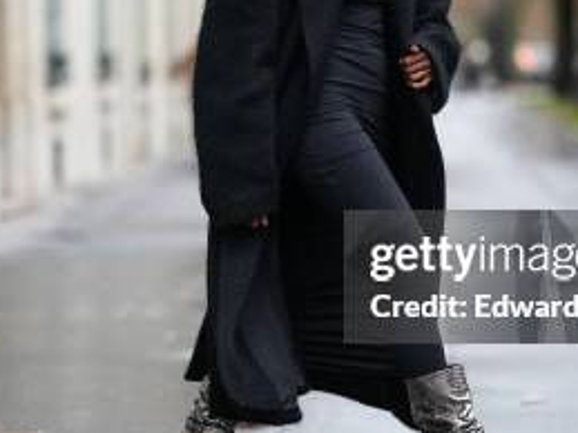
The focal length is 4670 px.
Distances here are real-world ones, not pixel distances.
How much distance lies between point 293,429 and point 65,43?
105 ft

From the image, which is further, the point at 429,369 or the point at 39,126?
the point at 39,126

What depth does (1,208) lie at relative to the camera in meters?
39.5

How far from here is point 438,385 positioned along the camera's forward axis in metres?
12.0

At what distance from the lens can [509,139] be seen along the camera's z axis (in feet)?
234

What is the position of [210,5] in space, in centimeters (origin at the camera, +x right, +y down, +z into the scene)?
(-20, -55, 1224)

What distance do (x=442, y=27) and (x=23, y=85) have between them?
29777mm

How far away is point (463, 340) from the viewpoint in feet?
42.8

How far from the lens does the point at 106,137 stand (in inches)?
2107

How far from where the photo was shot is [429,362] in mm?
11952

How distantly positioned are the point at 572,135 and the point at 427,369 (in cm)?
6136

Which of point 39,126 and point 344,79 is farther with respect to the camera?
point 39,126

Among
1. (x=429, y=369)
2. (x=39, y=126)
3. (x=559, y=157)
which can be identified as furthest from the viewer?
(x=559, y=157)

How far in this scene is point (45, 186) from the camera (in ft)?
145

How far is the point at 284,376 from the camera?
1213 centimetres

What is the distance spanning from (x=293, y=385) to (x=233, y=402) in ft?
0.55

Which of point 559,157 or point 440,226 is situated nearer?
point 440,226

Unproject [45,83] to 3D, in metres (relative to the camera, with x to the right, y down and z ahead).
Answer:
(-2.36, -1.29, 45.29)

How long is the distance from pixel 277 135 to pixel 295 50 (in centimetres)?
23

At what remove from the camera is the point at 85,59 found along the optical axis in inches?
1977

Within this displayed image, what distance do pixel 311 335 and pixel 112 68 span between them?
138 ft

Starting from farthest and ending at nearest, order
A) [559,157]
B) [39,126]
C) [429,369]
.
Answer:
[559,157], [39,126], [429,369]

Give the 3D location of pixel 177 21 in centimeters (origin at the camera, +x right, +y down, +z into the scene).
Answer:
(-164, -287, 6850)
